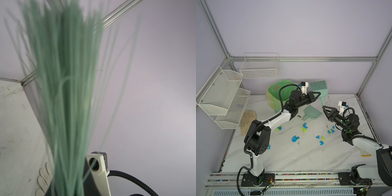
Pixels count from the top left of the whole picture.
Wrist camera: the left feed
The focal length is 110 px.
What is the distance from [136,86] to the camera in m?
0.607

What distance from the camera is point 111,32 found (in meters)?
0.593

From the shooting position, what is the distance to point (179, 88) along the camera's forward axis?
1.961 ft

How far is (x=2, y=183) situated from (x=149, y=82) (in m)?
0.683

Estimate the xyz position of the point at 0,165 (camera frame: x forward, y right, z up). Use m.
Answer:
(0.280, -0.295, -0.194)

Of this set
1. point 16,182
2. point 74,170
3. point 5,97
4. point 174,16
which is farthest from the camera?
point 174,16

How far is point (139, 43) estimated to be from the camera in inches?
23.42

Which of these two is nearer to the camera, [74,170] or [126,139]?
[74,170]

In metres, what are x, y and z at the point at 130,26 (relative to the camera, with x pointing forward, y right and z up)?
(0.591, 0.149, 0.333)

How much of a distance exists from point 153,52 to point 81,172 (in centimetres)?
63.9

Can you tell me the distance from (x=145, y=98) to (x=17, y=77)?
0.682 m

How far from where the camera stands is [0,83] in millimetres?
408

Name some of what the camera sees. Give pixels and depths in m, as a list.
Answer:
- glove (43,179): 0.412 m

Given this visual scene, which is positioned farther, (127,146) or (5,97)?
(127,146)

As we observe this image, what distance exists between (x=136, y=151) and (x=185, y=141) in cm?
21.2

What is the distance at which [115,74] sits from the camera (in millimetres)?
613

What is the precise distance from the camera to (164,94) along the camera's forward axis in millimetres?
602

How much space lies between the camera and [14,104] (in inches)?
17.30
